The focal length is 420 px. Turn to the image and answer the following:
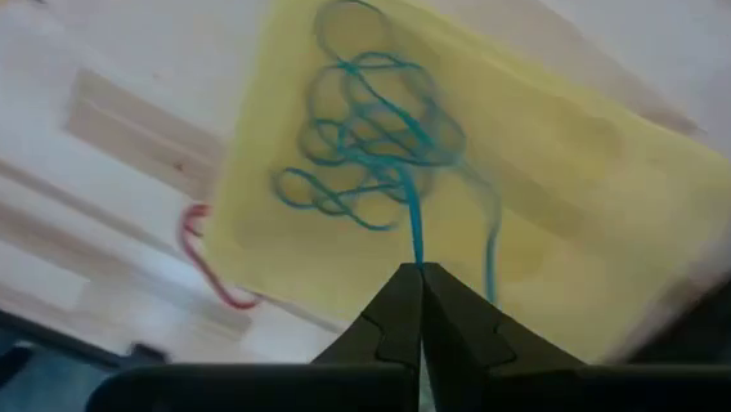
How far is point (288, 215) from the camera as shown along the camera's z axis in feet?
0.780

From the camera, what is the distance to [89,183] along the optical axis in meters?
0.232

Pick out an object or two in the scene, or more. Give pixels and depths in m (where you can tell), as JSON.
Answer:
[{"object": "blue band", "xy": [417, 255]}, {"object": "bin", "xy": [481, 180], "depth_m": 0.225}]

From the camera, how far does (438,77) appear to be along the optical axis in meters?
0.201

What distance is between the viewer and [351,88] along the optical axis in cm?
20.4

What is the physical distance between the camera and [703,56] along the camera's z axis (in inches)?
7.57

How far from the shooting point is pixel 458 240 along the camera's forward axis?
24.2 cm

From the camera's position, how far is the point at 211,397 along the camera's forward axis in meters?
0.036

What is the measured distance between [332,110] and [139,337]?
20.6 cm

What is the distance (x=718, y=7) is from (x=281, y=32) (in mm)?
200

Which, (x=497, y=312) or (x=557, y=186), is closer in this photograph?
(x=497, y=312)

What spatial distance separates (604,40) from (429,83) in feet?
0.274

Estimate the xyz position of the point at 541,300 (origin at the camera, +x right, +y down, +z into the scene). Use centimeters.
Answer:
(11.2, 6.0, 26.0)

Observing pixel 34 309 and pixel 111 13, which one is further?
pixel 34 309

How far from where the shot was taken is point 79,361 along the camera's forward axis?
11.52 inches

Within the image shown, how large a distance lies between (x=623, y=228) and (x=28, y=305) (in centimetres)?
37.2

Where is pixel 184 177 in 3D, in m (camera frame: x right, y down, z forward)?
(-0.098, -0.016, 0.229)

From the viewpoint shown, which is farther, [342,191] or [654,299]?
[654,299]
